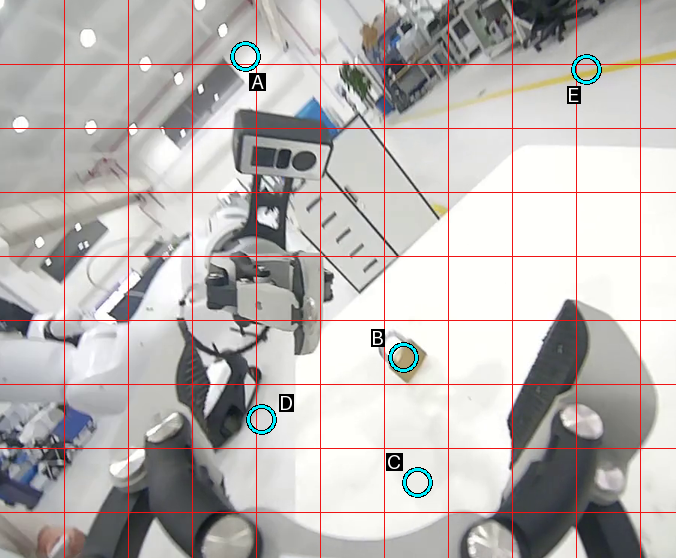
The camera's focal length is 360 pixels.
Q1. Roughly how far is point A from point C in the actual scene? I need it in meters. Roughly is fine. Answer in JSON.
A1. {"answer_m": 7.1}

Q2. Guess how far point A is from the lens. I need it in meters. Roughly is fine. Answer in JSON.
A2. {"answer_m": 6.1}

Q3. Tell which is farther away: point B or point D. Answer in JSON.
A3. {"answer": "point D"}

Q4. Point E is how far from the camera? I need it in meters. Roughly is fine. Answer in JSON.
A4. {"answer_m": 2.6}

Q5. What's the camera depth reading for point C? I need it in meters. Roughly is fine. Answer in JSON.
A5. {"answer_m": 0.3}

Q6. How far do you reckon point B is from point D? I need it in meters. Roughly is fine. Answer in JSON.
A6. {"answer_m": 1.6}

